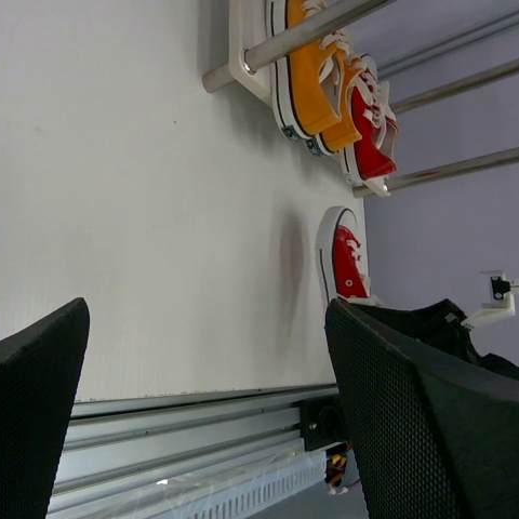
To put the red shoe @ (338,248) at the image centre by turning the camera, should the camera turn left or right? Format: JSON

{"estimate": "right"}

A horizontal line sweeps up the photo from the bottom edge. Which of the orange shoe @ (309,70) or the red shoe @ (338,248) does it touch first? Format: JSON

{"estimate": "the red shoe"}

